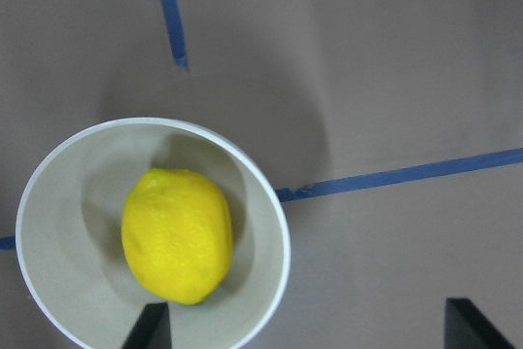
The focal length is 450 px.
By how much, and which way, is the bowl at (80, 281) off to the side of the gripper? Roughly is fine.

Left: 13 centimetres.

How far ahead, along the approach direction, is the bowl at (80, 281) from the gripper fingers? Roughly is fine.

Roughly 12 centimetres.

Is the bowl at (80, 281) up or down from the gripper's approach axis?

Down.

